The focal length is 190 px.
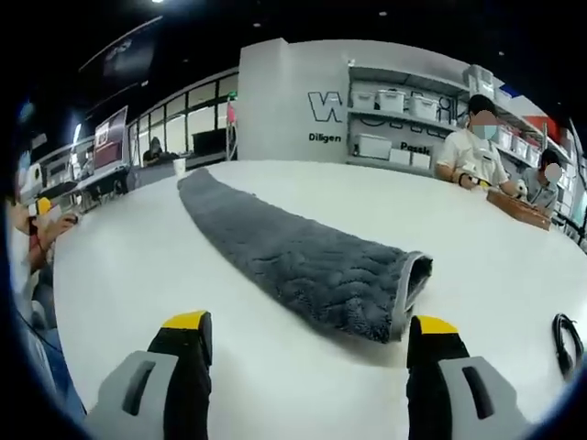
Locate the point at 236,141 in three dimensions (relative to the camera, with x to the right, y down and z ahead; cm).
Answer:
(-103.5, -133.3, 262.5)

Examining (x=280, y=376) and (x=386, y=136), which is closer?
(x=280, y=376)

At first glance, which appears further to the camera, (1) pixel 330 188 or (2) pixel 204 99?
(2) pixel 204 99

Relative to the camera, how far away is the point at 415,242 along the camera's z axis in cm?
25.8

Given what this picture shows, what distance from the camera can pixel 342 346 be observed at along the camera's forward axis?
0.397ft

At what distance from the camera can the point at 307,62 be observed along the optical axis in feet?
6.694

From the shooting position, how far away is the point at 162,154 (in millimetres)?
2243

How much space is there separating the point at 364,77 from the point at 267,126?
5.201 feet

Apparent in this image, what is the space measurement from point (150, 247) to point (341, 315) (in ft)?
0.936

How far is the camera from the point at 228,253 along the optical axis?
224 millimetres

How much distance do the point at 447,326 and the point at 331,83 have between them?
2.926 meters

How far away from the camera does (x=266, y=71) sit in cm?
216.6

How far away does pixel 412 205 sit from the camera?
1.367ft

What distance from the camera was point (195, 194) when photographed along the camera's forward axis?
1.376ft

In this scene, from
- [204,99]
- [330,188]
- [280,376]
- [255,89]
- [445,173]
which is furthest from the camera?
[204,99]

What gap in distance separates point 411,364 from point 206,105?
466.5cm

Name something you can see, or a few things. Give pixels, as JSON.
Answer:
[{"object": "black cable", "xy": [569, 341]}]

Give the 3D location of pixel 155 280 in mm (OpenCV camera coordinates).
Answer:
(-173, 60, 172)
